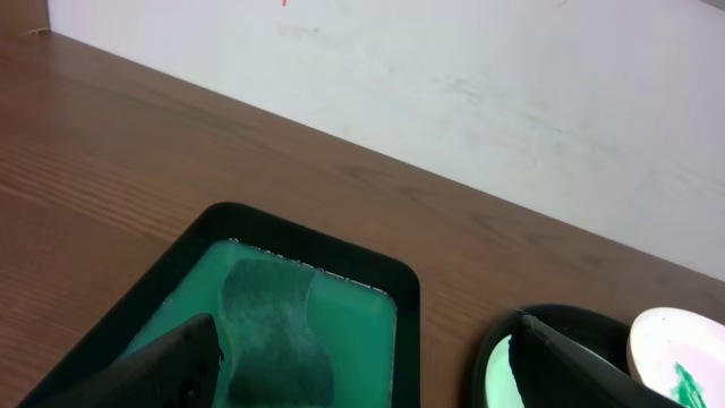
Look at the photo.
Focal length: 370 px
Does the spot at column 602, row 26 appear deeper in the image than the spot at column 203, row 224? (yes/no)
Yes
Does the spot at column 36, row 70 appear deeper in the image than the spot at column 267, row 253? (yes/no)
Yes
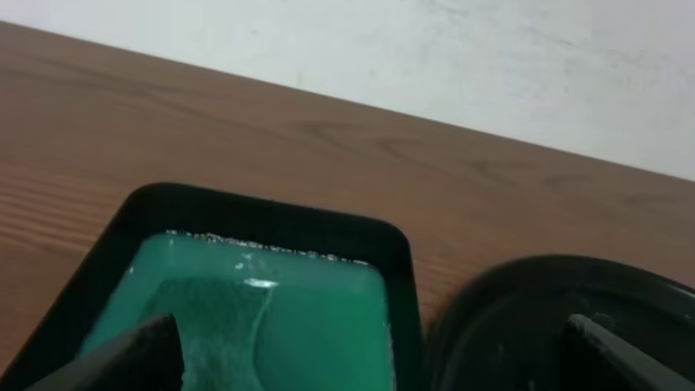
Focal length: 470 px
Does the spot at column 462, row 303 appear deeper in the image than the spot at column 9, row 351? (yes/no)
Yes
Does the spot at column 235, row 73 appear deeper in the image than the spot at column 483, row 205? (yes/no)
Yes
